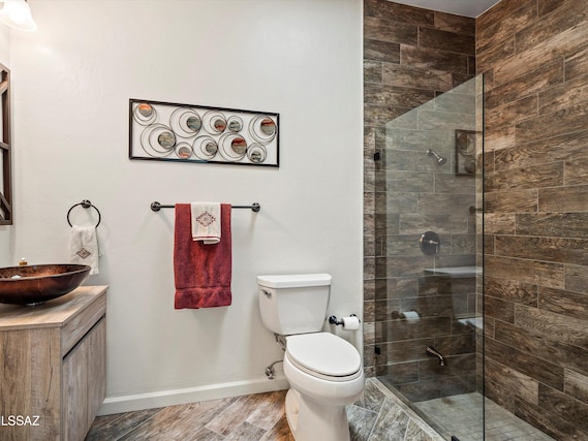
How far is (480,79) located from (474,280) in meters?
0.99

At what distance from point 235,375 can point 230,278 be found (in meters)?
0.65

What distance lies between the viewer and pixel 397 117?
7.27 feet

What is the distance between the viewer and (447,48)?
2377 millimetres

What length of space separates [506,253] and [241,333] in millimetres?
1787

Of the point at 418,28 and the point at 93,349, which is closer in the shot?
the point at 93,349

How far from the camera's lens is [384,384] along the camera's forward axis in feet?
7.15

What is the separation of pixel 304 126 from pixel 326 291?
110cm

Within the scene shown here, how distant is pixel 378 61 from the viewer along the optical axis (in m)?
2.23

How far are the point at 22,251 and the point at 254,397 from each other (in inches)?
62.4

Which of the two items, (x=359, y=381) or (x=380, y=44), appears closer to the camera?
(x=359, y=381)

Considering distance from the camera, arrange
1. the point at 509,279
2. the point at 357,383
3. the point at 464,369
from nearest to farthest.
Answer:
the point at 357,383 < the point at 464,369 < the point at 509,279

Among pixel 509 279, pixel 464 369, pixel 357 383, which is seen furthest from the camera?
pixel 509 279

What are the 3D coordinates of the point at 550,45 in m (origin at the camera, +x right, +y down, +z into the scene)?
(1.48, -1.01, 1.89)

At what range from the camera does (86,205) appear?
5.63ft

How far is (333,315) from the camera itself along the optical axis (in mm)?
2180

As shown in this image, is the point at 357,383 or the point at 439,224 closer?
the point at 357,383

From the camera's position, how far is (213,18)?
1.93 metres

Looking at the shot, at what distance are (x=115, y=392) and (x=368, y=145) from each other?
2239 mm

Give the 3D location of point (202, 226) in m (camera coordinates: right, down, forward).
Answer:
(-0.54, 0.04, 1.81)

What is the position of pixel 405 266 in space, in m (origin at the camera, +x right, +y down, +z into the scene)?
(0.72, 0.30, 2.07)

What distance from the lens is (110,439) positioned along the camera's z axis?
155cm

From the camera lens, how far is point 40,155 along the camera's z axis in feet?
5.47
